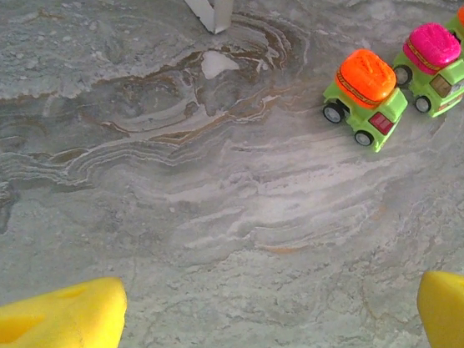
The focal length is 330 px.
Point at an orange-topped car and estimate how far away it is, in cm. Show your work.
Position in the image: (363, 97)
Opposite edges: (335, 76), (398, 120)
Apparent size = sqrt((398 - 335)**2 + (120 - 76)**2) = 77 px
True size ~ 4.1 cm
Distance = focal length * true size / apparent size = 330 * 4.1 / 77 = 17.6 cm
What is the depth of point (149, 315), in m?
0.146
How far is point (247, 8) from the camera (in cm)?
21.2
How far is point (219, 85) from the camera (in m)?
0.190
